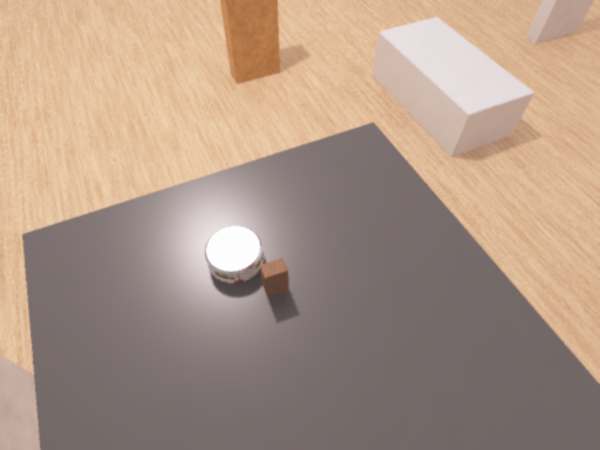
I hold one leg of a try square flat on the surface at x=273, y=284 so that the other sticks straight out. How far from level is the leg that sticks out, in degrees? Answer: 0
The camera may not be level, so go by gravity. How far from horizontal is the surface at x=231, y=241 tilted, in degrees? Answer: 0
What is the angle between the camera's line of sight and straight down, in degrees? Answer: 36
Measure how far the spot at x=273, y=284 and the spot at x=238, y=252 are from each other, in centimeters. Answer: 7.3
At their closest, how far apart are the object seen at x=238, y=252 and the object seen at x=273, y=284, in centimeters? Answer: 1.8
